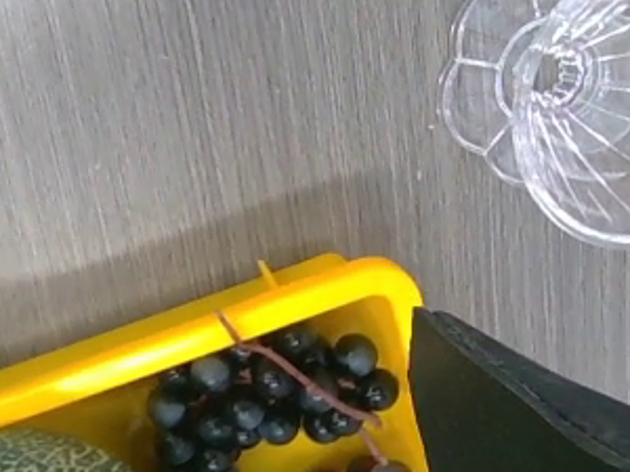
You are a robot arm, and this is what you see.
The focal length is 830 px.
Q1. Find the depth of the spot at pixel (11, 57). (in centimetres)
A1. 31.4

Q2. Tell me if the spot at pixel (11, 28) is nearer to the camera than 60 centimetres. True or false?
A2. True

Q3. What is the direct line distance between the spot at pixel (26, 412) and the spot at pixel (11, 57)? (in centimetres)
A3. 13.9

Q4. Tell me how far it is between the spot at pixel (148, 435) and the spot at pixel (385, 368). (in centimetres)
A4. 11.4

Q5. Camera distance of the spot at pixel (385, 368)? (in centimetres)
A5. 35.8

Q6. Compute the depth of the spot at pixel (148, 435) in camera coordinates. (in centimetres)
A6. 37.6

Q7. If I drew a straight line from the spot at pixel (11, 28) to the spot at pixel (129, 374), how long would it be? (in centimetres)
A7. 14.4

